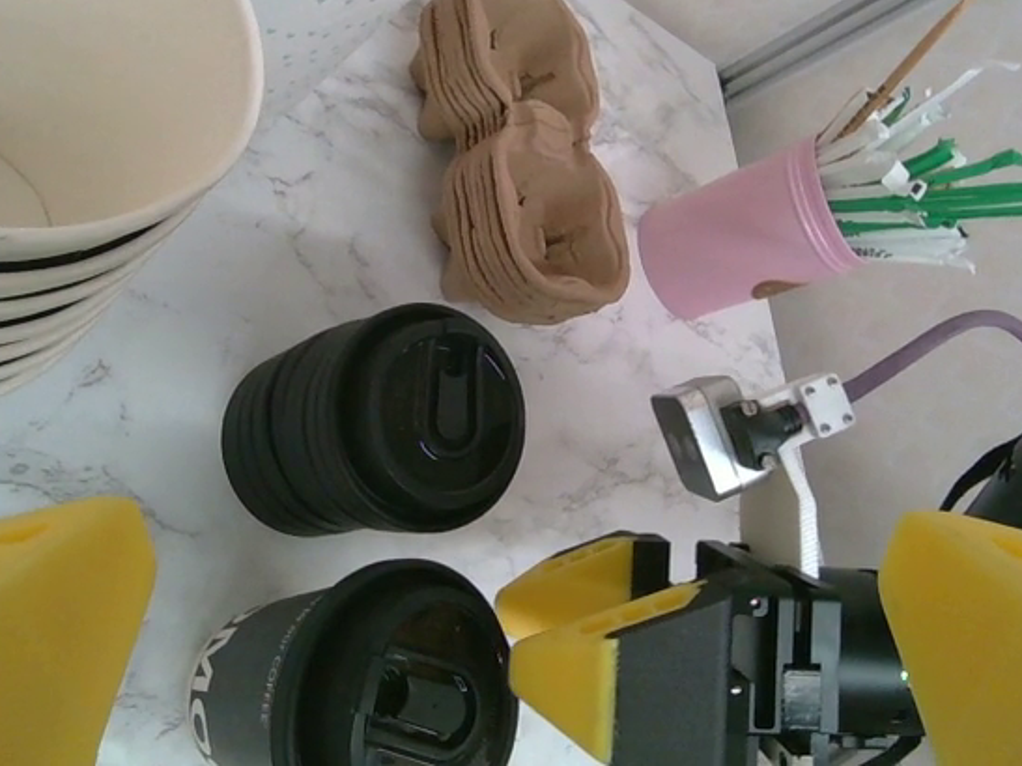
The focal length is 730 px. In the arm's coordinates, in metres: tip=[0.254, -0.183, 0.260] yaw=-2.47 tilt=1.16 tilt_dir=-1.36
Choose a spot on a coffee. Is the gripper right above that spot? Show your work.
Coffee: pixel (365, 673)
Spot straight below the gripper: (18, 611)
Offset right in the picture ≈ 0.062 m
Offset up in the picture ≈ -0.017 m
Picture right, in the arm's axes = (cos(yaw), sin(yaw)) = (cos(-2.47), sin(-2.47)) = (-0.783, -0.622)
Picture up, in the arm's axes = (-sin(yaw), cos(yaw)) = (0.622, -0.783)
Move = offset right × picture right + offset up × picture up = 0.062 × (-0.783, -0.622) + (-0.017) × (0.622, -0.783) = (-0.059, -0.025) m
New position = tip + move = (0.254, -0.183) + (-0.059, -0.025) = (0.195, -0.208) m
Length of the move = √((-0.059)² + (-0.025)²) = 0.064 m
Lined up (within 0.02 m)? 0.064 ≥ 0.02, so no
